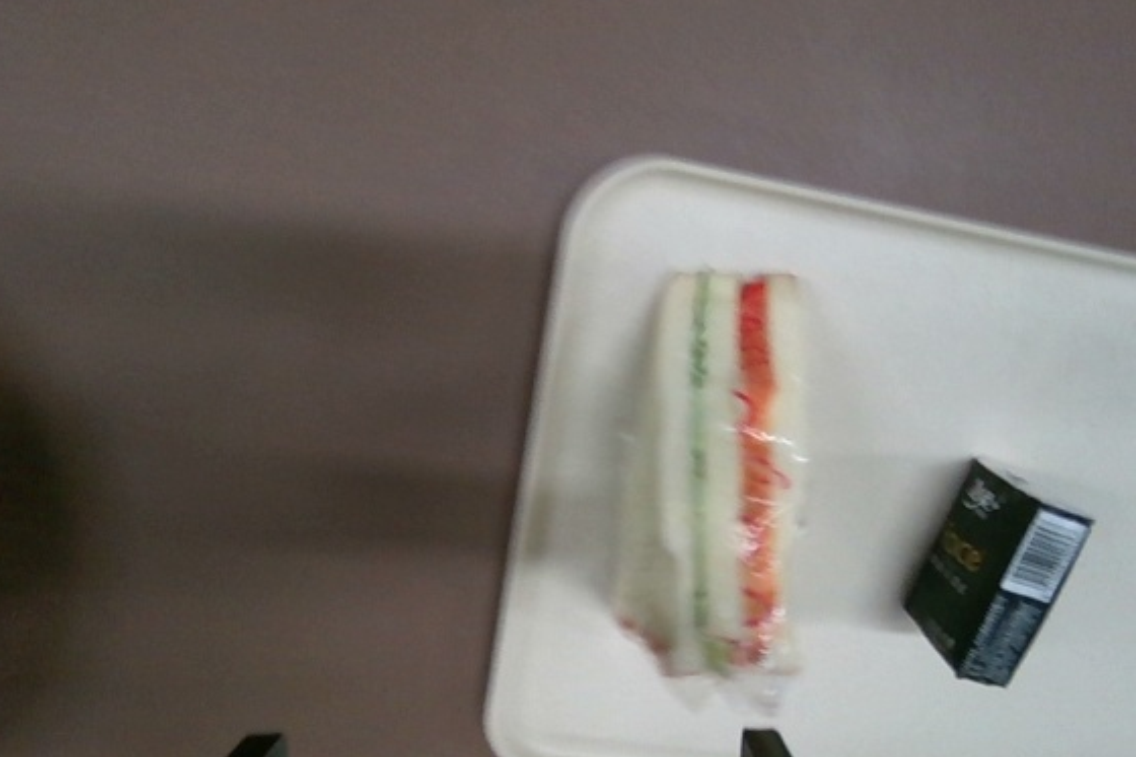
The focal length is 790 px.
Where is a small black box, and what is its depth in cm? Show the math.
Position in the image: (1001, 571)
Edges: (945, 663), (1032, 495)
Size in pixels = √((1032 - 945)² + (663 - 495)²) = 189 px
Actual size ≈ 7.5 cm
Depth = focal length × actual size / size in pixels = 790 × 7.5 / 189 = 31.3 cm
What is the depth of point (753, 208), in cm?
30.1
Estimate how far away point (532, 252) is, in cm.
30.2
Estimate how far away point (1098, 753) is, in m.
0.379
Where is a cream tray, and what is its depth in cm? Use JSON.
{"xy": [1108, 378], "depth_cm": 32.8}
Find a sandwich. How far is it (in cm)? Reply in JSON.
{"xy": [721, 479], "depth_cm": 25.0}
